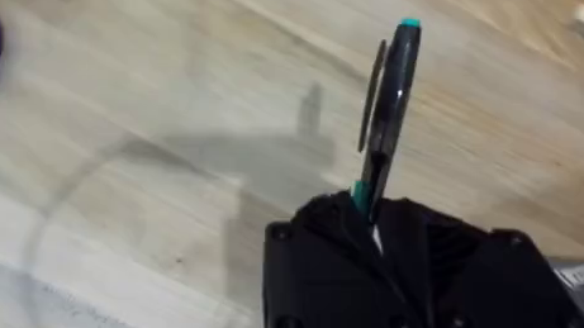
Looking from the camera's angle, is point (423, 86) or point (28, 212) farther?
point (423, 86)

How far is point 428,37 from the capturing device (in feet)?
1.363

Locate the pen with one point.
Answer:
(389, 98)

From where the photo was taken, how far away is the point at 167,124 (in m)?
0.378

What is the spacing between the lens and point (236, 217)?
1.255 feet

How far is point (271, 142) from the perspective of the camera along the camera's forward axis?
39.0 cm

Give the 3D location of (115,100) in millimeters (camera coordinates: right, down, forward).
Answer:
(-146, -52, 373)

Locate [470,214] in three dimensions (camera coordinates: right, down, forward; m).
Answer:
(0.153, 0.044, 0.412)

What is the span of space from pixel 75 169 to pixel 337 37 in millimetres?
247

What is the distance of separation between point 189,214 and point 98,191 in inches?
3.02

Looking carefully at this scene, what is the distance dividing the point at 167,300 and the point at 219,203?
0.296ft

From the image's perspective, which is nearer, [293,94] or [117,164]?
[117,164]

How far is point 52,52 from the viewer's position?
1.205 feet

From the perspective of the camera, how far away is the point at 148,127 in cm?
37.6

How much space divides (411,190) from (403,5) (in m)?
0.161

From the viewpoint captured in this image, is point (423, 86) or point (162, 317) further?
point (423, 86)

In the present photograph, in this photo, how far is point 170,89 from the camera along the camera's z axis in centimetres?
38.0

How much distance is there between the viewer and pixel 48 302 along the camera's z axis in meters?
0.356
